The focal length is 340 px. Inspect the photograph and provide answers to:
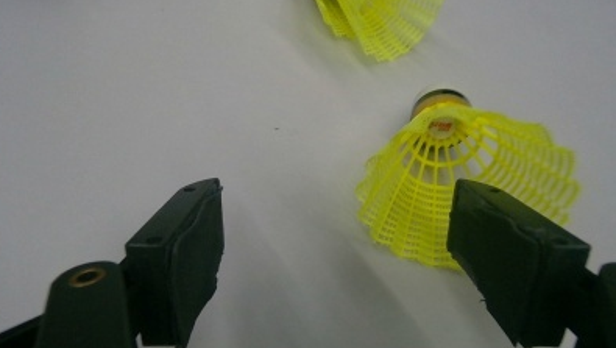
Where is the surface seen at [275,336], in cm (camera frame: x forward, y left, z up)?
(10.8, 1.1, -5.3)

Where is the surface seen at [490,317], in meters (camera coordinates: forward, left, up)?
(0.119, -0.065, -0.051)

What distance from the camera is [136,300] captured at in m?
0.065

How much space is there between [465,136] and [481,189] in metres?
0.060

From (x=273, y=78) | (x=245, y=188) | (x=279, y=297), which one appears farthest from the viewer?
(x=273, y=78)

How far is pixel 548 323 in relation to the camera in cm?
6.8

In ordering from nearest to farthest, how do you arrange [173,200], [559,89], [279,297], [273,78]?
[173,200] → [279,297] → [273,78] → [559,89]

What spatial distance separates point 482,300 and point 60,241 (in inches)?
6.01

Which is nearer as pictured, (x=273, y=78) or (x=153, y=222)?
(x=153, y=222)

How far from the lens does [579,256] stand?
0.210 feet

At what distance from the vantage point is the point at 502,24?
9.38 inches

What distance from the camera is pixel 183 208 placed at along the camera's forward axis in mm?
78

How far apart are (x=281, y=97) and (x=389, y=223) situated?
8.2 centimetres

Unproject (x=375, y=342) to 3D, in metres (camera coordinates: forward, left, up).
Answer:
(0.110, -0.022, -0.055)

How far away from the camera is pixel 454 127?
0.143 metres

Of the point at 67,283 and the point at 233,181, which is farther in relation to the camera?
the point at 233,181

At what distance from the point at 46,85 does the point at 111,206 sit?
78mm

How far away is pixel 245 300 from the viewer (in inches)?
4.47

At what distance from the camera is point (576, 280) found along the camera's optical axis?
65 millimetres

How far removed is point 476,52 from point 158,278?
0.734 feet

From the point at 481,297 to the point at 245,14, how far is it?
195 mm

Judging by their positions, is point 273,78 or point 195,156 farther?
point 273,78

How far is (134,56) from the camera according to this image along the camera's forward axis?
175 mm
